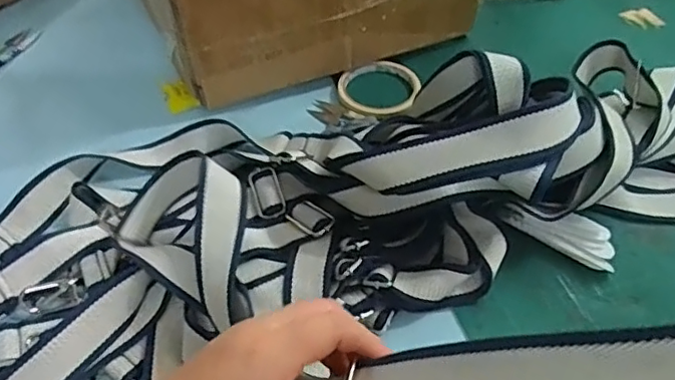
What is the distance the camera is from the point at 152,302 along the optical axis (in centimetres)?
46.8

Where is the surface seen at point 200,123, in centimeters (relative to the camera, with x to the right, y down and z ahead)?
(-13.9, -6.7, 60.2)

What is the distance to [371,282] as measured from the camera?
45.4 centimetres

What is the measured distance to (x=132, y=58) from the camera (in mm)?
720

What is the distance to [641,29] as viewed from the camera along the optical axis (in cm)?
73.3

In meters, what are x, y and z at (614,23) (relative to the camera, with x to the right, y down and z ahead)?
(0.351, -0.211, 0.741)

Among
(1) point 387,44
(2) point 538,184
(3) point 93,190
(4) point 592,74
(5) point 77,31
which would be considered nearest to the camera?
(2) point 538,184

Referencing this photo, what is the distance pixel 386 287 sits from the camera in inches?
17.82

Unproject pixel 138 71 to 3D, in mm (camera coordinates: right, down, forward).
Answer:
(-236, -141, 710)

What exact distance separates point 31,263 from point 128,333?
0.11 m

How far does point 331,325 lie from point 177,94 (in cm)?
41.8

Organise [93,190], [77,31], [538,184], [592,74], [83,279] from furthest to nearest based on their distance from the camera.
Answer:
[77,31] > [592,74] > [93,190] > [83,279] > [538,184]

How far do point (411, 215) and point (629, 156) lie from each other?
0.620ft

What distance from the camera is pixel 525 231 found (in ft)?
1.62

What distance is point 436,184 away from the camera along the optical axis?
1.445 ft

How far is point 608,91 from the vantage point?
1.979 ft

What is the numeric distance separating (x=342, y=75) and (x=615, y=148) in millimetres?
305

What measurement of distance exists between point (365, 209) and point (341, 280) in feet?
0.20

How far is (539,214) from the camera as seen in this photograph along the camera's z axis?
1.600 feet

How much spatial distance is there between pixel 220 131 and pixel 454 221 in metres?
0.26

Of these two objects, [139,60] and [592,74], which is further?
[139,60]

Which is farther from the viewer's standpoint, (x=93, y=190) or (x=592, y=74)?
(x=592, y=74)

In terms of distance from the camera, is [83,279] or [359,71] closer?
[83,279]
